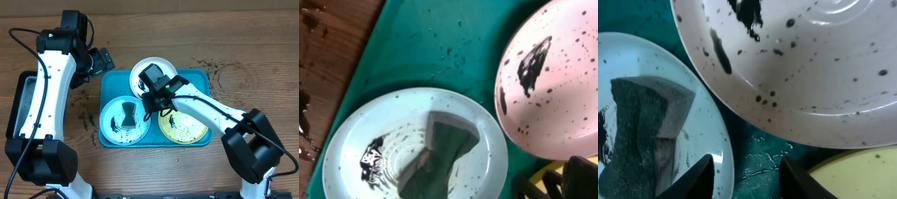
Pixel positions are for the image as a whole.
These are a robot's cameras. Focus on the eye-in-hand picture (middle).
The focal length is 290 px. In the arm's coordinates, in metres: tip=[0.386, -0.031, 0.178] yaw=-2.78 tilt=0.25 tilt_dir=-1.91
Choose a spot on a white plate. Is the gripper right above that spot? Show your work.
White plate: at (591, 75)
Going straight down, the gripper lands at: (389, 52)
Offset right in the picture ≈ 0.207 m
Offset up in the picture ≈ -0.026 m
Picture right, in the arm's axes = (cos(yaw), sin(yaw)) = (cos(-2.78), sin(-2.78)) = (-0.935, -0.354)
Picture up, in the arm's axes = (-sin(yaw), cos(yaw)) = (0.354, -0.935)
Move = offset right · picture right + offset up · picture up = 0.207 · (-0.935, -0.354) + (-0.026) · (0.354, -0.935) = (-0.203, -0.049) m
Target = tip + move = (0.386, -0.031) + (-0.203, -0.049) = (0.183, -0.080) m
Length of the move = √((-0.203)² + (-0.049)²) = 0.209 m
Lined up (within 0.02 m)? 0.209 ≥ 0.02, so no
